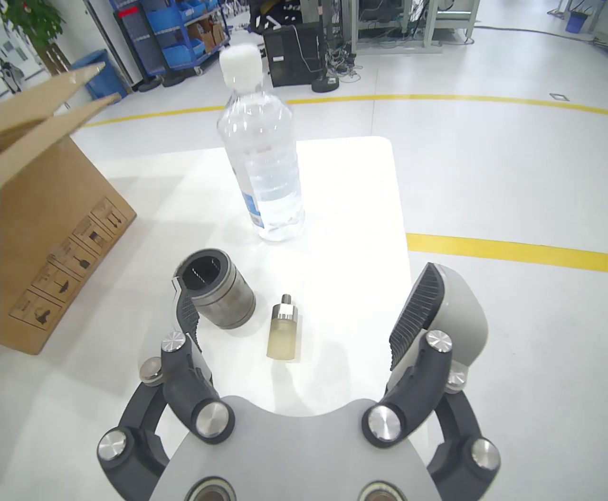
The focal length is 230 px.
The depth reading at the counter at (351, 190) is 13 inches.
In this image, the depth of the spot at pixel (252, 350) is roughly 8 inches.
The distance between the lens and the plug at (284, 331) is 8 inches.
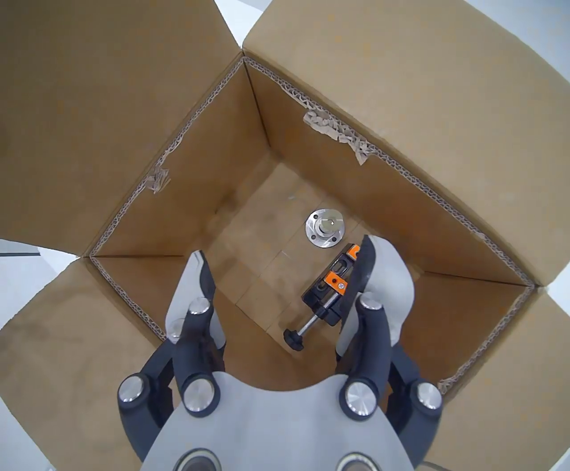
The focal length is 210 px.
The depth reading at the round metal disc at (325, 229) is 12 inches.
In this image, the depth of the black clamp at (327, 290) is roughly 11 inches.
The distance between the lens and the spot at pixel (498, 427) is 6 inches.
